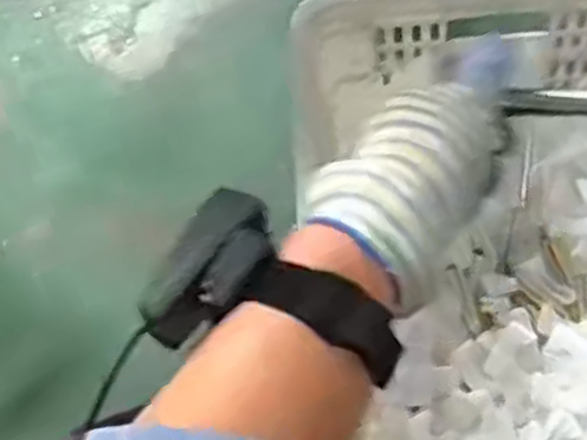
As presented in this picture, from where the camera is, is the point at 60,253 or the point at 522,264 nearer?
the point at 522,264

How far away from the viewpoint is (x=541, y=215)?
2.564ft

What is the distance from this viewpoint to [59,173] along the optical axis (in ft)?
3.128

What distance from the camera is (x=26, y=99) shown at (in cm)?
101.0

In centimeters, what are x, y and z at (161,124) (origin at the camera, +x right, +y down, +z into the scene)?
(-14.5, -10.6, 95.9)

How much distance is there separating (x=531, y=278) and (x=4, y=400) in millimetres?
545

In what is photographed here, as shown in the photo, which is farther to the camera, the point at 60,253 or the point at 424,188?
the point at 60,253

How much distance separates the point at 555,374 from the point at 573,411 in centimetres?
3.7

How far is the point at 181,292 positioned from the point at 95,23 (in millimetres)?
798

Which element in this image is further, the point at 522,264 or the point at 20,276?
the point at 20,276

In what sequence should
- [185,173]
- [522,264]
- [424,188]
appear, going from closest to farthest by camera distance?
1. [424,188]
2. [522,264]
3. [185,173]

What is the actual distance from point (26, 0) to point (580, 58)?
2.286ft

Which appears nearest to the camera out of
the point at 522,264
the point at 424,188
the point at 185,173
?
the point at 424,188

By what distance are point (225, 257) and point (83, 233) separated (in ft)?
2.005

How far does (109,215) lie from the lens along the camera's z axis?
927 mm

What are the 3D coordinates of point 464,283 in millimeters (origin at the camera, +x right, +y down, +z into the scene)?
(164, 61, 774)

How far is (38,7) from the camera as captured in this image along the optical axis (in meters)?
1.086

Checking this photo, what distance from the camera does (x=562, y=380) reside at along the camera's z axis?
0.732 meters

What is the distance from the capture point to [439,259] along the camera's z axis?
76.9 cm

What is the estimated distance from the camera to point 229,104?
0.955 meters

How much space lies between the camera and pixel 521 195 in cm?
77.2

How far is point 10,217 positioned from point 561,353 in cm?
60.6

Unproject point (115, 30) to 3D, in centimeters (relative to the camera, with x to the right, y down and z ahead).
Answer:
(-21.3, -23.1, 105.4)
